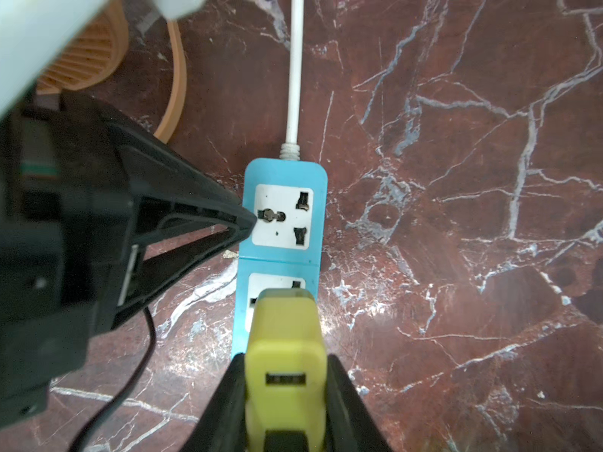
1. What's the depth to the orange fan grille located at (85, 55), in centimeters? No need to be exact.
14 cm from the camera.
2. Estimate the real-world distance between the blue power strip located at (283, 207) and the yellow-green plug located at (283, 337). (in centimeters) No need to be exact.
Roughly 8 cm.
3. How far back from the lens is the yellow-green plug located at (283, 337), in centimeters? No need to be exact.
Its depth is about 8 cm.
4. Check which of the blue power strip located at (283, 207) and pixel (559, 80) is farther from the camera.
It's pixel (559, 80).
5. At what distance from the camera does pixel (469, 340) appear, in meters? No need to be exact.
Maybe 0.19 m.
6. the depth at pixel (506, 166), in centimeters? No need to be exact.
I'd say 18 cm.
